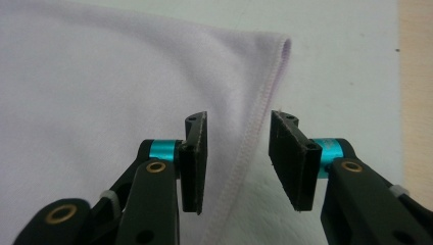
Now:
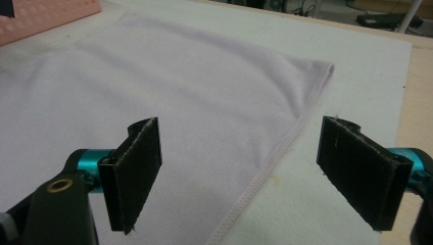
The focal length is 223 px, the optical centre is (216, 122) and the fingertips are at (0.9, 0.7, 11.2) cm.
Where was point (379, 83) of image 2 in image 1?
[361, 51]
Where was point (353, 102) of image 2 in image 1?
[328, 95]
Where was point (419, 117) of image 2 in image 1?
[421, 94]
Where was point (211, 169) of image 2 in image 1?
out of view
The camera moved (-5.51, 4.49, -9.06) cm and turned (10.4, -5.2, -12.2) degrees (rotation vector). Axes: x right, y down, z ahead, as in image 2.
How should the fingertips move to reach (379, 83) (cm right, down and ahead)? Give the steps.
In image 1: (361, 51)
Lens distortion: small
With the camera's turn undone = (361, 51) rotated by (-10.4, 5.2, 12.2) degrees = (395, 125)
Disparity in y = 125 - 83 = 42 px
Pixels from centre = 125 - 122 = 3 px
Depth = (focal length * move down - pixels from centre * move ahead) / disparity = (223 * 4.49 - 3 * (-9.06)) / 42 = (1001.27 - (-27.18)) / 42 = 1028.45 / 42 = 24.5 cm
Right of the camera ≈ 18.2 cm
Down from the camera ≈ -4.3 cm
From the fingertips = (right, down, depth) - fingertips = (18.2, -4.3, 24.5) - (0.9, 0.7, 11.2) = (17.3, -5.0, 13.3) cm
If I closed now, would that point be between the fingertips? no
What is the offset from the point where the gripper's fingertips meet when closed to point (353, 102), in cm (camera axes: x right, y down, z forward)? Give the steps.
In image 1: (328, 95)
Lens distortion: small
With the camera's turn undone = (328, 95) rotated by (-10.4, 5.2, 12.2) degrees = (354, 163)
Disparity in y = 163 - 102 = 61 px
Pixels from centre = 163 - 122 = 41 px
Depth = (focal length * move down - pixels from centre * move ahead) / disparity = (223 * 4.49 - 41 * (-9.06)) / 61 = (1001.27 - (-371.46)) / 61 = 1372.73 / 61 = 22.5 cm
Right of the camera ≈ 14.0 cm
Down from the camera ≈ -2.0 cm
From the fingertips = (right, down, depth) - fingertips = (14.0, -2.0, 22.5) - (0.9, 0.7, 11.2) = (13.1, -2.7, 11.3) cm
If I closed now, would that point be between the fingertips? no
